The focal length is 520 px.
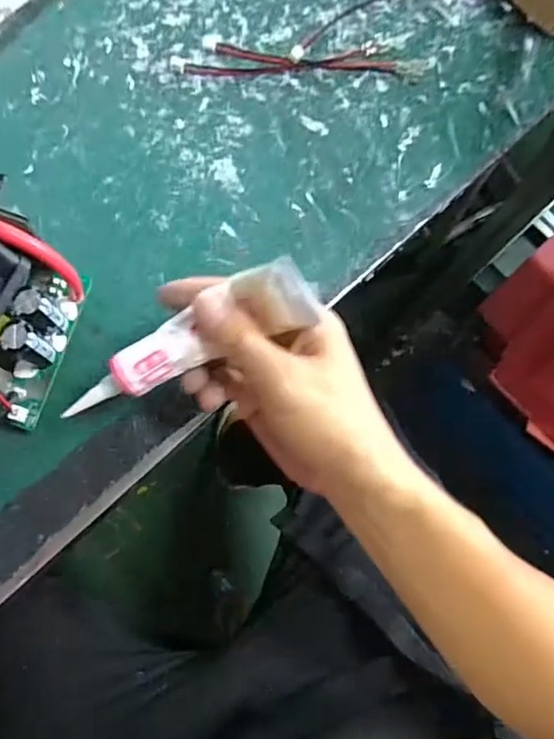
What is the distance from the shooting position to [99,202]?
1.086ft

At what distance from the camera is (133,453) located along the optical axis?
303 millimetres

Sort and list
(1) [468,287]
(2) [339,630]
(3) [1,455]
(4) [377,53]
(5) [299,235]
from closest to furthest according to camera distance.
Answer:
(3) [1,455] → (5) [299,235] → (4) [377,53] → (2) [339,630] → (1) [468,287]

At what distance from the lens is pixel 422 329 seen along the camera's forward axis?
122.8 centimetres

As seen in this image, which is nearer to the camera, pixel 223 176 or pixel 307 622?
pixel 223 176

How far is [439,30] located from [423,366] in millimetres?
906

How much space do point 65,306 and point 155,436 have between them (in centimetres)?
9.1

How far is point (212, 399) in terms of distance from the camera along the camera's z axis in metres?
0.264

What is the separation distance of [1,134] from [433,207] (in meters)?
0.272

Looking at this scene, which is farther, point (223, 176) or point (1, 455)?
point (223, 176)

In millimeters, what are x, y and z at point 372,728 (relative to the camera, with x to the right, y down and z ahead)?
(77, 292, 387)

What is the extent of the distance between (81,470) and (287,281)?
0.541 ft

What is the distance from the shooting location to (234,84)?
1.166ft

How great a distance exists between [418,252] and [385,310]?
14.0 centimetres

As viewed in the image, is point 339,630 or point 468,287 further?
point 468,287

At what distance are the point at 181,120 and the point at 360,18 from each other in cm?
13.5

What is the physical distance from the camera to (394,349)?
4.171 ft

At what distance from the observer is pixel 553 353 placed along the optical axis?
0.851 m

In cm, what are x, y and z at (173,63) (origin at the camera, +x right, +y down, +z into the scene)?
(-6.7, -18.5, 35.3)

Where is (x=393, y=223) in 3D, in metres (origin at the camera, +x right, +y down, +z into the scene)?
(0.070, -0.085, 0.345)

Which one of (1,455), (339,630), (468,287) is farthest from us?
(468,287)

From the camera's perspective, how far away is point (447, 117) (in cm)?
36.6

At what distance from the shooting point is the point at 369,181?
1.150 ft
